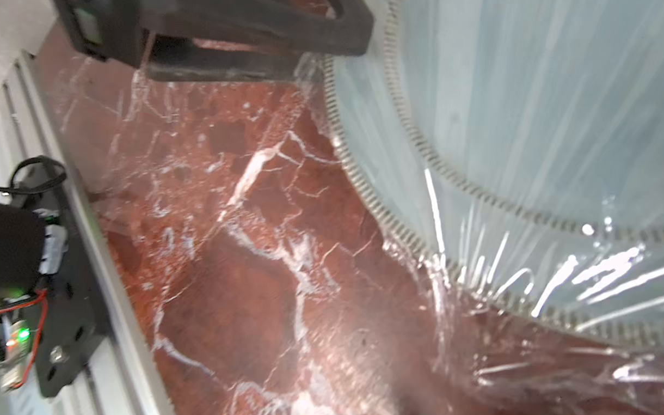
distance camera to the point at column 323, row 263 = 16.8 centimeters
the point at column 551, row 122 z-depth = 13.1 centimeters
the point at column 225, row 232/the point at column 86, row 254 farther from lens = the point at column 86, row 254
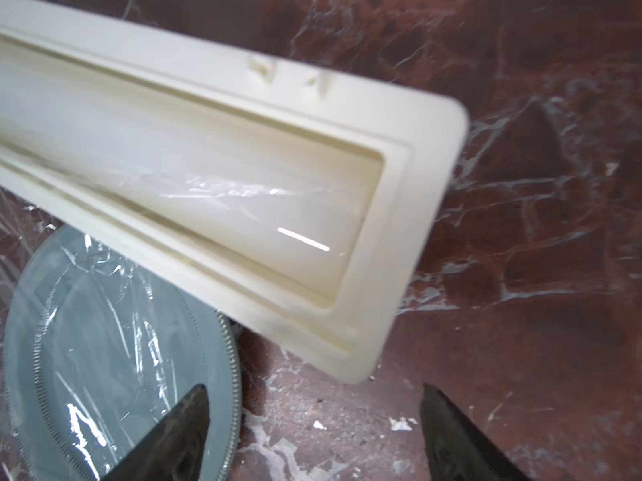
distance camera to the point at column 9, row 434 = 24.5 centimeters
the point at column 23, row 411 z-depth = 22.7 centimeters
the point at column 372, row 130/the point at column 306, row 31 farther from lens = the point at column 306, row 31
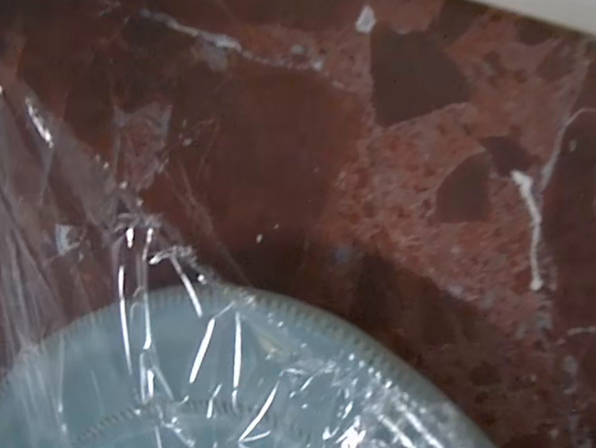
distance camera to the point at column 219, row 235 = 18.9 centimeters
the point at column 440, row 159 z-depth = 15.6 centimeters
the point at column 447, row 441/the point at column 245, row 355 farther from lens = the point at column 245, row 355
